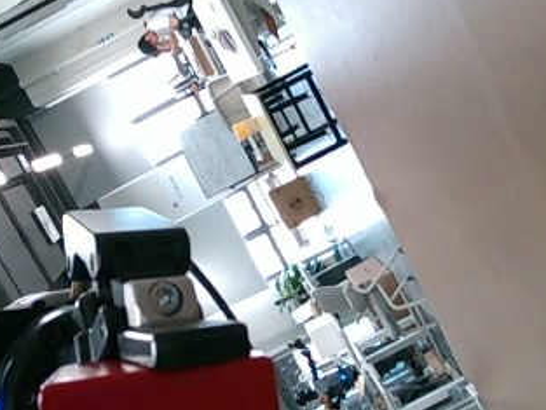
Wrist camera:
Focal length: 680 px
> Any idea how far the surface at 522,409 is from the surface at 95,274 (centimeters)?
Roughly 109.2 cm
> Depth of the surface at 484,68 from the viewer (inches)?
Roughly 23.7 in
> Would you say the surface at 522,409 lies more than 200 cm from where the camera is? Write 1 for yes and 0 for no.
0
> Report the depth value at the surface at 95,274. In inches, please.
Roughly 7.0 in
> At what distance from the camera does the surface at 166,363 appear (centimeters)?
Roughly 15.2 cm
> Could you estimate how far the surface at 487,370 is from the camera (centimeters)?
Roughly 121.6 cm
